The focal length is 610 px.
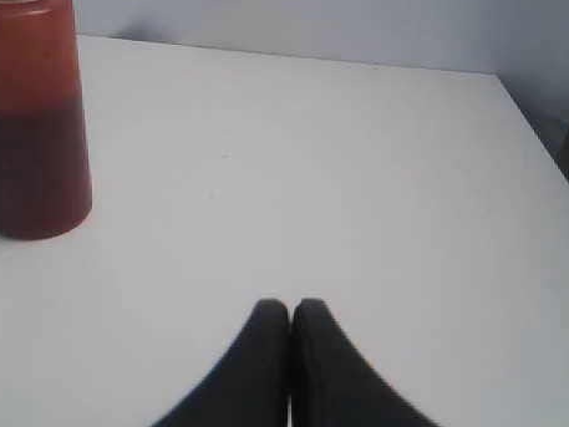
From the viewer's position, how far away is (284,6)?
698mm

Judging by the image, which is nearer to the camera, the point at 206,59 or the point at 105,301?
the point at 105,301

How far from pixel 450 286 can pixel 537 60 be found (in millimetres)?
433

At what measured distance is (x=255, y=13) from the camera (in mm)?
702

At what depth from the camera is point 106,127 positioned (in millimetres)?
545

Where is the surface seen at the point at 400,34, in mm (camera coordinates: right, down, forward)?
(135, -210, 718)

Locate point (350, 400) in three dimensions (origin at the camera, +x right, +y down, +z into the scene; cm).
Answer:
(0.8, 2.4, 7.9)

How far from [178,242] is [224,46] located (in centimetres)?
37.2

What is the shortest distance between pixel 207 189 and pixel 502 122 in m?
0.338

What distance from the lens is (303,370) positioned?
3.63 inches

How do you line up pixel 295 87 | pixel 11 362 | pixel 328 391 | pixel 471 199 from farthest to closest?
pixel 295 87 > pixel 471 199 > pixel 11 362 > pixel 328 391

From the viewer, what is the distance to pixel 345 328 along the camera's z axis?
376 millimetres

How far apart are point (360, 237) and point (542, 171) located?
0.221 m

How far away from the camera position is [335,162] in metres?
0.538

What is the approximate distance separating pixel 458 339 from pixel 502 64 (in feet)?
1.535

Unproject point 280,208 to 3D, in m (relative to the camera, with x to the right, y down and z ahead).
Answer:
(-0.003, -0.004, 0.472)

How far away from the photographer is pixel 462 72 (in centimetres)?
74.7

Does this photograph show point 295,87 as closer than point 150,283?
No

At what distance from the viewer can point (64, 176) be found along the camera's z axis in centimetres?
40.3

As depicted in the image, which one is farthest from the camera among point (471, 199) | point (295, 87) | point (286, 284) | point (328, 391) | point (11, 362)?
point (295, 87)

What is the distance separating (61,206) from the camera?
41.1 centimetres

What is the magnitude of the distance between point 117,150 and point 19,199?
132 millimetres
